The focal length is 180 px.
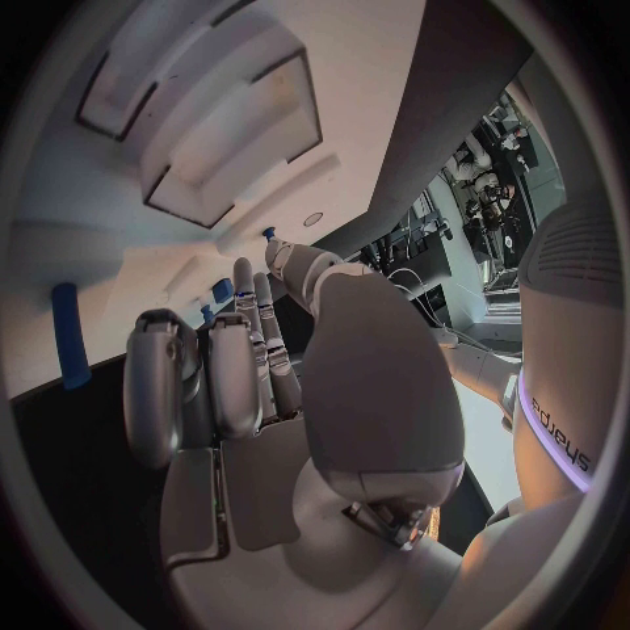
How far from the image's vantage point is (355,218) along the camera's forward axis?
0.271 meters

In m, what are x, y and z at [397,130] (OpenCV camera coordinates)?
(0.070, -0.119, 0.103)

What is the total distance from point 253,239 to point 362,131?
0.112m

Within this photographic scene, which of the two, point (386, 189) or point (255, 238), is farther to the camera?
point (386, 189)

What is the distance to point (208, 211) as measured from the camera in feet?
0.228

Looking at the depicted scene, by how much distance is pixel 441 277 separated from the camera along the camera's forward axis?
1.198 m

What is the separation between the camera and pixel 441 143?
5.58 inches

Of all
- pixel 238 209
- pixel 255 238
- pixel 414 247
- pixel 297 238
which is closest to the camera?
pixel 238 209

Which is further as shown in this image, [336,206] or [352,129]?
[336,206]

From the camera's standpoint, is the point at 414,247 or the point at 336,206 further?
the point at 414,247

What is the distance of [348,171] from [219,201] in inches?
4.42

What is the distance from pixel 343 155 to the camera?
0.357 ft

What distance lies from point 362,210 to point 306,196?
152 millimetres

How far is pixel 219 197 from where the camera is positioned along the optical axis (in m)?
0.069

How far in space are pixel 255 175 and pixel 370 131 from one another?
0.290ft

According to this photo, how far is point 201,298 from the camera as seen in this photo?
196 mm

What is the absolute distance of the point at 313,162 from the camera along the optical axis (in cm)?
10.3

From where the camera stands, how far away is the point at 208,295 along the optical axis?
0.202 m

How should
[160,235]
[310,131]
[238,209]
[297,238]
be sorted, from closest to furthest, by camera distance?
[310,131] < [160,235] < [238,209] < [297,238]

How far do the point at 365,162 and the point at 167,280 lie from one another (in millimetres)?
193

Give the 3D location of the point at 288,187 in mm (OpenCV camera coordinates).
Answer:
(-16, -73, 113)

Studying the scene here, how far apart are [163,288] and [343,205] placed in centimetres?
20.3

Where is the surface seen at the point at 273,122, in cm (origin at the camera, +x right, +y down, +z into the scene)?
(-1.3, -5.6, 4.9)
